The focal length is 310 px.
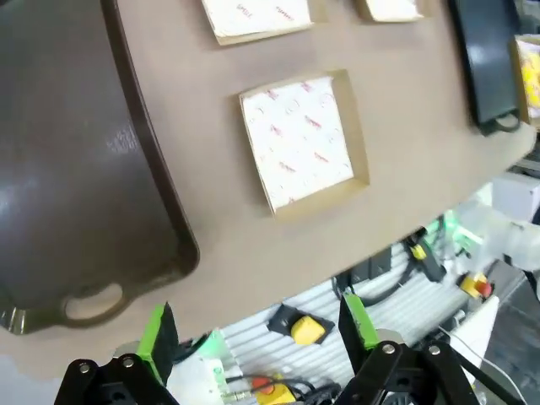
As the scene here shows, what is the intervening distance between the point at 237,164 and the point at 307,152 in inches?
3.36

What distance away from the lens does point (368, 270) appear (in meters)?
0.622

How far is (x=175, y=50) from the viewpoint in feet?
0.898

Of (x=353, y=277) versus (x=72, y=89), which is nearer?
(x=72, y=89)

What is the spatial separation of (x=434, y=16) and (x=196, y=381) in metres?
0.736

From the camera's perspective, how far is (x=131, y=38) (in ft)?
0.833

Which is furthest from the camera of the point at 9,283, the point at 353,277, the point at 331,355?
the point at 331,355

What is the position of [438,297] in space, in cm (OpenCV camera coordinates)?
(49.5, 26.6, 77.5)

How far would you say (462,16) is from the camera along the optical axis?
0.372 m

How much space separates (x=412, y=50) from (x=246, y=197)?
0.314 m

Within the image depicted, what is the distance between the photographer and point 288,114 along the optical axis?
13.10 inches

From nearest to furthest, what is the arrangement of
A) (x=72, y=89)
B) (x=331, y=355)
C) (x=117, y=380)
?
1. (x=117, y=380)
2. (x=72, y=89)
3. (x=331, y=355)

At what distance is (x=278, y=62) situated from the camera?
312 mm

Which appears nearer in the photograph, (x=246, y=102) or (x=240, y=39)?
(x=240, y=39)

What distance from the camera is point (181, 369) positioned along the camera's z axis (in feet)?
1.621

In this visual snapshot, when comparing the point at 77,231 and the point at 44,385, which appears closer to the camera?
the point at 77,231

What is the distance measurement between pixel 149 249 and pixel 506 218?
792mm

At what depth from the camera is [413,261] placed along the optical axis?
2.248 ft

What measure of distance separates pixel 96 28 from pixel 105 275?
26.8 centimetres

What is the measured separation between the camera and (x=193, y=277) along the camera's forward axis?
348 mm

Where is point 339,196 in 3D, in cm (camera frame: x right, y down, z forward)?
(8.7, -1.3, 37.3)

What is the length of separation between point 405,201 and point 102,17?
1.500ft

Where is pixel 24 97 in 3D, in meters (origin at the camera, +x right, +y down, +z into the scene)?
(-0.251, -0.112, 0.226)
